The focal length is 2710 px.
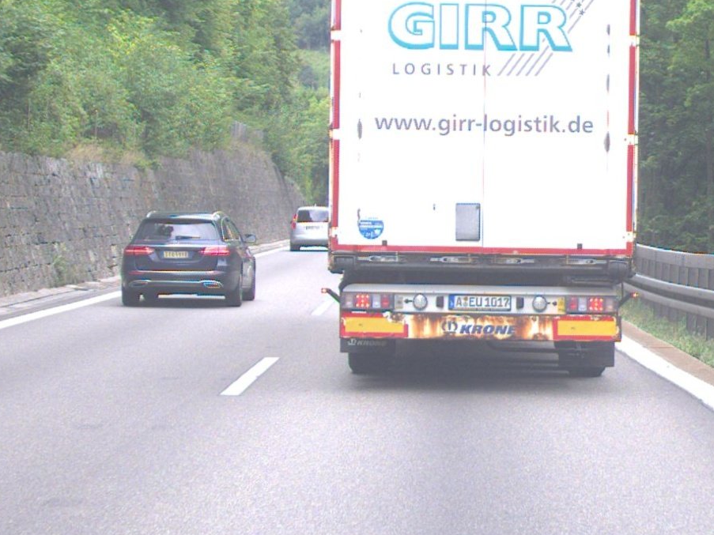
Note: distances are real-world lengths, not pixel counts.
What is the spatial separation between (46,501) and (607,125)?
862 cm

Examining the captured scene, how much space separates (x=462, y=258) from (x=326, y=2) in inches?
90.7

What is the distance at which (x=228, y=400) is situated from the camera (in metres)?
22.0

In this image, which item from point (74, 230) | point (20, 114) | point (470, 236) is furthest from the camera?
point (74, 230)

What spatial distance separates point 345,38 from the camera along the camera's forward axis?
854 inches

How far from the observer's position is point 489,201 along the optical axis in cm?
2168

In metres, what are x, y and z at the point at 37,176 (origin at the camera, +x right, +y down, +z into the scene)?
(-5.44, -1.53, 46.54)

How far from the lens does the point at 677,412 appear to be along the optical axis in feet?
70.0

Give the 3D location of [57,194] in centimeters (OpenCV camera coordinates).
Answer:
(-530, -129, 4834)

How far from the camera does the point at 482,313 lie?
2211 centimetres

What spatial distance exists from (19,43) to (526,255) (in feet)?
73.2

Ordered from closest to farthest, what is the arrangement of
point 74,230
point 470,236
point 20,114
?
point 470,236 < point 20,114 < point 74,230

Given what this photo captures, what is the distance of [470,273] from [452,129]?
3.79 feet

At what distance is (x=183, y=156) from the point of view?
235 feet

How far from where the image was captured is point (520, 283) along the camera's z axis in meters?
25.5

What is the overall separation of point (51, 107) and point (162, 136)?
2015cm

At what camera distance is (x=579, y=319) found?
2197 cm

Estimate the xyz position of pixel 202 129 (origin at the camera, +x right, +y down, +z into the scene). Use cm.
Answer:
(-408, -359, 7168)

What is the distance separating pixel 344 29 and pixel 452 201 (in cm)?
162

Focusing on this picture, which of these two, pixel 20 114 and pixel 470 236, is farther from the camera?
pixel 20 114

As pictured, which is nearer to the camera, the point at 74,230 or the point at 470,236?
the point at 470,236

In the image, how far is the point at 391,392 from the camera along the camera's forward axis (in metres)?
22.5
